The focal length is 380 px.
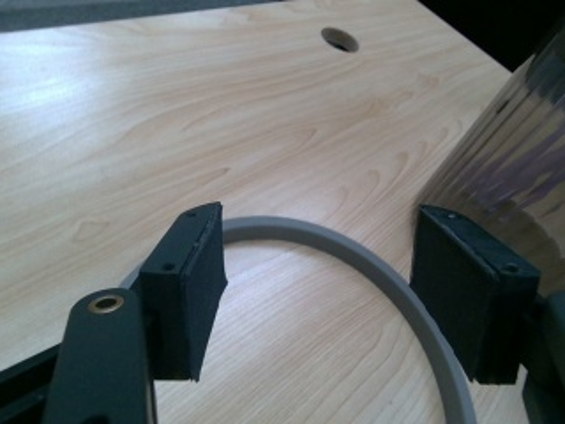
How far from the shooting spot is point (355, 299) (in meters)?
0.249

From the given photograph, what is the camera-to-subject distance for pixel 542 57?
7.84 inches

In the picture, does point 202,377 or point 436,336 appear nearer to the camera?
point 202,377

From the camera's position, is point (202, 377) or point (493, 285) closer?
point (493, 285)

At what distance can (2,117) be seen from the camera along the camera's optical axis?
249 millimetres

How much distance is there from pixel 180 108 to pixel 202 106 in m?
0.018

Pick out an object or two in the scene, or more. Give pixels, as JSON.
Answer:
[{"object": "grey ring", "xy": [371, 265]}]

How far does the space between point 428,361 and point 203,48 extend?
0.321 meters

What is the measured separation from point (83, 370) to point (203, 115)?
10.77 inches

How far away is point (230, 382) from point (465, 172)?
191mm

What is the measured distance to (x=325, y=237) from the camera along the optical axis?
0.835 feet

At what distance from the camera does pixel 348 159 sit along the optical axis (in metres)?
0.328

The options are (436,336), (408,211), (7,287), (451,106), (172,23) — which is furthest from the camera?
(451,106)

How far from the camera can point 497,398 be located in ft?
0.781

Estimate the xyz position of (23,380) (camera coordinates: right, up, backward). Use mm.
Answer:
(-41, -27, -60)

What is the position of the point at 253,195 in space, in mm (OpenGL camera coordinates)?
(-21, 12, -274)

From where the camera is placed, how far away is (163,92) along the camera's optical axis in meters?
0.308

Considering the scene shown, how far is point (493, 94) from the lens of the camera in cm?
49.5
